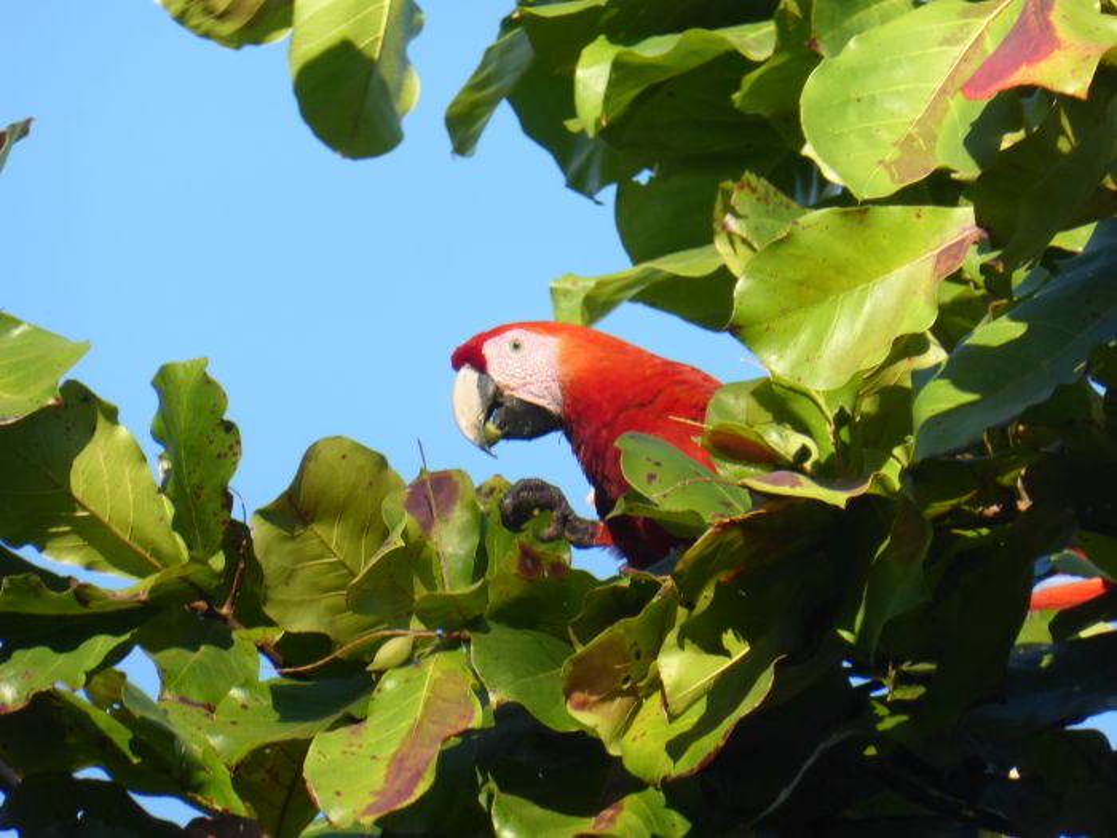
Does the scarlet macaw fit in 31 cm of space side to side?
Yes
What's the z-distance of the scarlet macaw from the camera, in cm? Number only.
178
